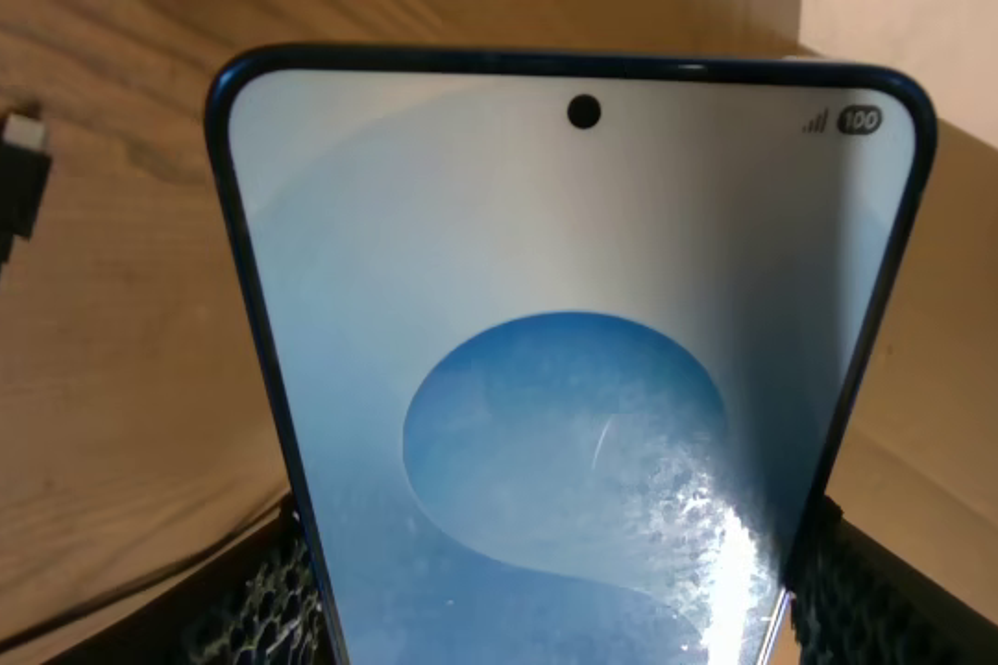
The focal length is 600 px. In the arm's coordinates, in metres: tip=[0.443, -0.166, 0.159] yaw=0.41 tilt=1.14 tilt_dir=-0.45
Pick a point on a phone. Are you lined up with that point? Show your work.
Phone: pixel (570, 242)
Going straight down, the gripper lands at: (558, 545)
Gap right in the picture ~ 0.026 m
Gap up in the picture ~ 0.041 m
Picture right, in the arm's axes = (cos(yaw), sin(yaw)) = (cos(0.41), sin(0.41)) = (0.917, 0.399)
Picture up, in the arm's axes = (-sin(yaw), cos(yaw)) = (-0.399, 0.917)
Move = gap right * picture right + gap up * picture up = 0.026 * (0.917, 0.399) + 0.041 * (-0.399, 0.917) = (0.007, 0.048) m
Target = tip + move = (0.443, -0.166) + (0.007, 0.048) = (0.450, -0.118) m
Length of the move = sqrt(0.007**2 + 0.048**2) = 0.049 m
Lined up (within 0.02 m)? 0.049 >= 0.02, so no
